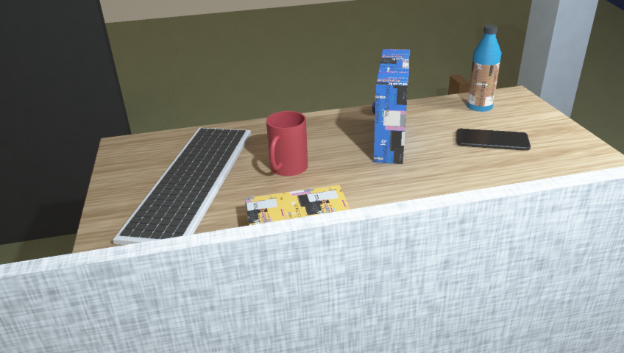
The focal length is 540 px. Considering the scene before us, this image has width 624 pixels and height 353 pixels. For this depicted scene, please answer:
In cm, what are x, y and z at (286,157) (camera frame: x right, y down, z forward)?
(-5.2, -3.8, 109.8)

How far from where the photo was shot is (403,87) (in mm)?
1055

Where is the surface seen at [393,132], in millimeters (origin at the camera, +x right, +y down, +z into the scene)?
(168, -90, 1110)

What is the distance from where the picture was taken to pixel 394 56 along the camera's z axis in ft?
3.898

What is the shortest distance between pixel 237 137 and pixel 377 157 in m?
0.332

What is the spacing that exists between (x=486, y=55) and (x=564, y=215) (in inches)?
30.08

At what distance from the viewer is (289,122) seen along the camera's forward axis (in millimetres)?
1142

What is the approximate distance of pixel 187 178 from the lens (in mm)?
1095

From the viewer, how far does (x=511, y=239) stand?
1.976 ft

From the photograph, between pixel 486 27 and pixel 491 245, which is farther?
pixel 486 27

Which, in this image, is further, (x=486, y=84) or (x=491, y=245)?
(x=486, y=84)

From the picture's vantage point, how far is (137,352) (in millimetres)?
568

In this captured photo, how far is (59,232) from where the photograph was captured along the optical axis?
229.3cm

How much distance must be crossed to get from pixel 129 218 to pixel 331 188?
0.377 meters

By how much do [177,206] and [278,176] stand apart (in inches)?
8.66

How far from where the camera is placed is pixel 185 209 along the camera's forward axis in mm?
1000

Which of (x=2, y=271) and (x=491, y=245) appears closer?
(x=2, y=271)
